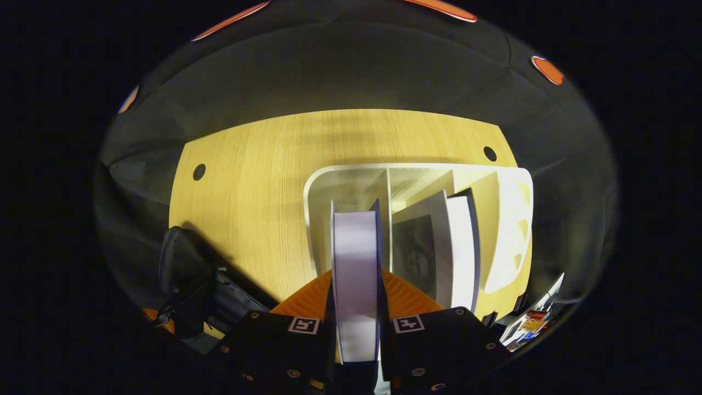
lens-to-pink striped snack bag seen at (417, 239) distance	No pink striped snack bag in this image.
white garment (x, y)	Can't see any white garment.
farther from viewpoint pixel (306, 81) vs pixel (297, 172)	Pixel (297, 172).
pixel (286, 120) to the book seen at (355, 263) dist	435 mm.
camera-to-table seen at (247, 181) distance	361 mm.
